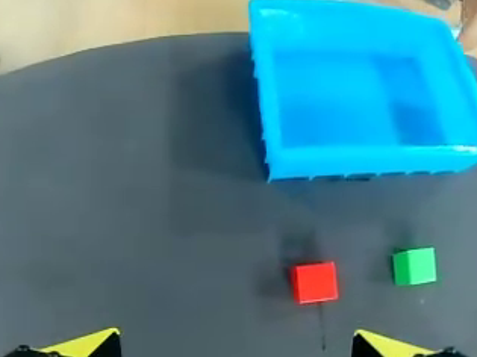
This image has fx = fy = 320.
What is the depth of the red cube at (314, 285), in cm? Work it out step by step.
Actual span ≈ 3.2 cm
Edges: (312, 264), (316, 305)
Apparent span = √((316 − 312)² + (305 − 264)²) = 41 px
Distance = focal length × actual span ÷ apparent span = 320 × 3.2 ÷ 41 = 25.0 cm
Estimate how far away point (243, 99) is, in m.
0.30
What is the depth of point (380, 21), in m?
0.26
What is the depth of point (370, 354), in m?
0.09
